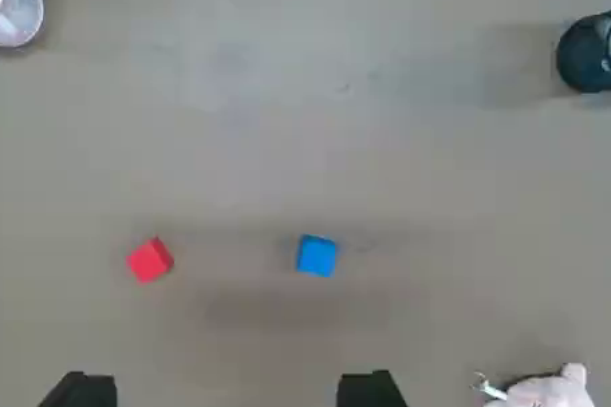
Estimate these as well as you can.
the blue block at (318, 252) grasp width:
0.04 metres
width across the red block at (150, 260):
0.04 metres
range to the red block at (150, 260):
0.56 metres
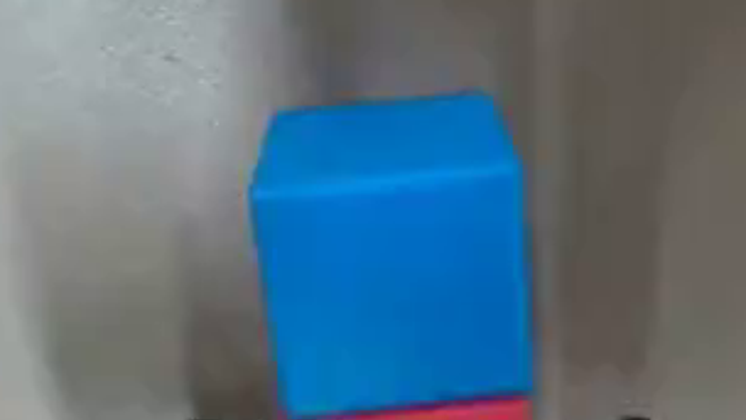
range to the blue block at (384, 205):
0.12 metres
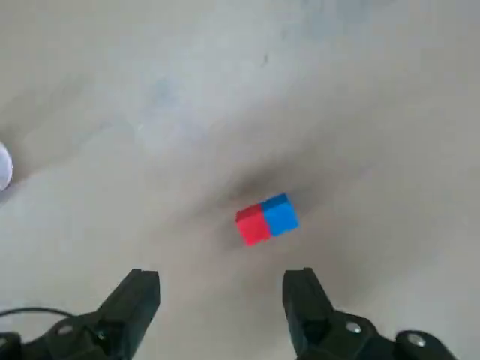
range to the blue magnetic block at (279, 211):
0.35 metres
